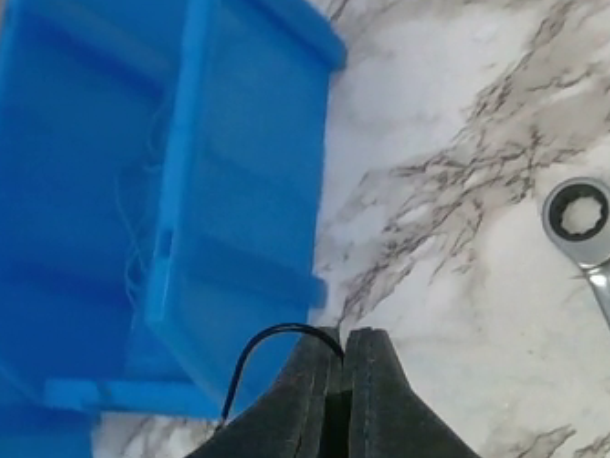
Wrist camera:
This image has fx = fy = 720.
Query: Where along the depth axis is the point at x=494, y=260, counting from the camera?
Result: Around 32.5 cm
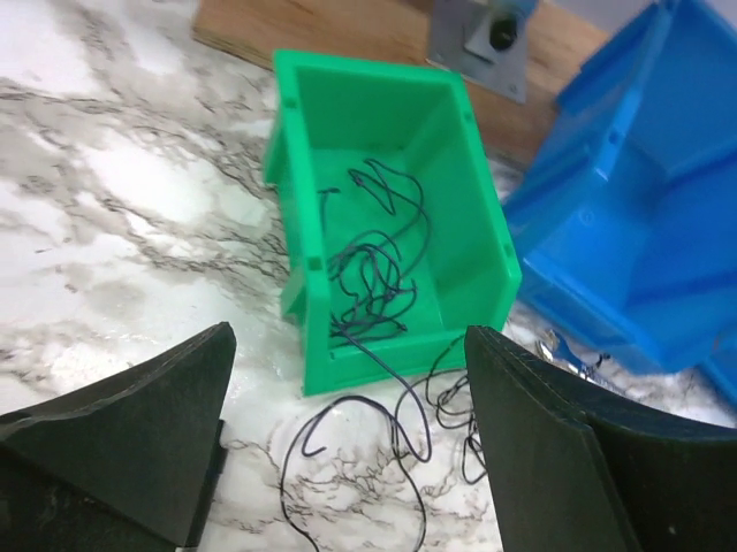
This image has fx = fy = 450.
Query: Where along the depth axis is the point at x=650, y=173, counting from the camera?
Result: Around 42.2 cm
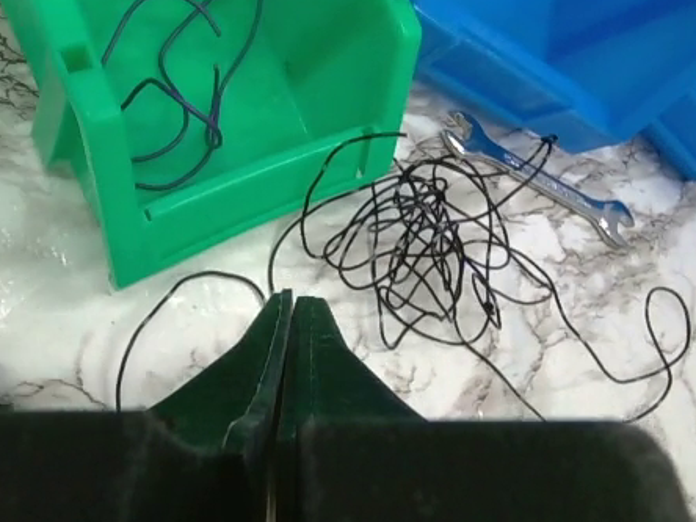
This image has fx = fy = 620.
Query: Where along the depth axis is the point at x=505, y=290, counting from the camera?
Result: Around 32.4 cm
